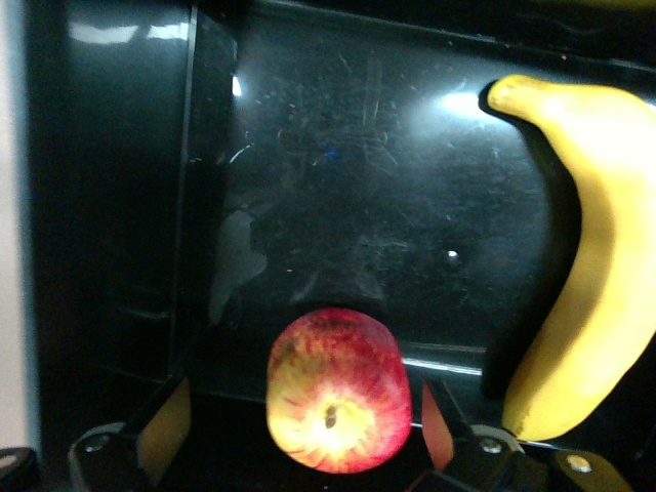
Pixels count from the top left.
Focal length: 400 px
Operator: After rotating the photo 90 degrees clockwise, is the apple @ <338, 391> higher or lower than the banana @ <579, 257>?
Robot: Higher
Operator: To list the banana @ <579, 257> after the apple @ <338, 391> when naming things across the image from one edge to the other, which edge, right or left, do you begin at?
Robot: Left
